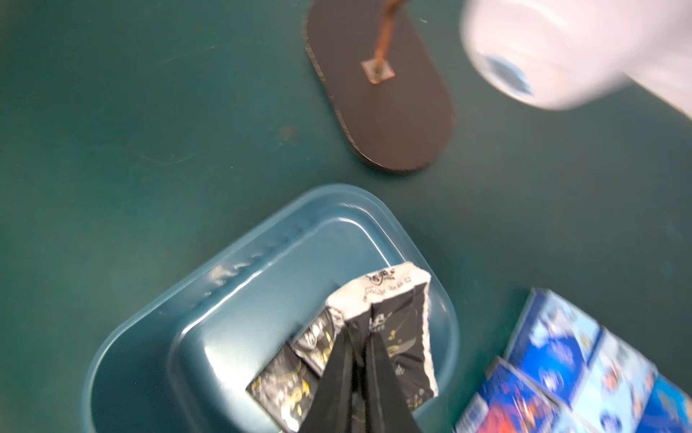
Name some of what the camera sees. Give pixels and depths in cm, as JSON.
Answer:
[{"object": "held pack", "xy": [386, 295], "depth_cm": 9.6}, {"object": "blue packs", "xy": [553, 360], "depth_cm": 22.4}]

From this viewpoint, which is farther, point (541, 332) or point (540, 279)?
point (540, 279)

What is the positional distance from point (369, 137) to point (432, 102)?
0.08m

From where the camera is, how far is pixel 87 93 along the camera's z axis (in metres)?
0.27

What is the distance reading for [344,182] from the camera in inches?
10.46

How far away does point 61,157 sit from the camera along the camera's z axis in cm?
25.3

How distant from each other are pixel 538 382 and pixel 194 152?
399 millimetres

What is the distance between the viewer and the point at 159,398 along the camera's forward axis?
19.6 centimetres

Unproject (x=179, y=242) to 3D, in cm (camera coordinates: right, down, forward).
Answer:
(-17.0, 2.6, 24.5)

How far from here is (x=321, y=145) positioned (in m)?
0.27

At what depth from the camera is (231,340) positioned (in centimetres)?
23.3

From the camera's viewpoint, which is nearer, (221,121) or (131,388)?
(131,388)

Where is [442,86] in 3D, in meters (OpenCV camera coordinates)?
(0.107, -0.134, 0.273)

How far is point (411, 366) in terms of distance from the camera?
0.347 ft

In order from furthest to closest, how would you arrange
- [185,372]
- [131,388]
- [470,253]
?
[470,253] > [185,372] > [131,388]

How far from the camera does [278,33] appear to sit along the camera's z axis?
292mm

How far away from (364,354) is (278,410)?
0.592ft

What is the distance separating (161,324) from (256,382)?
93mm
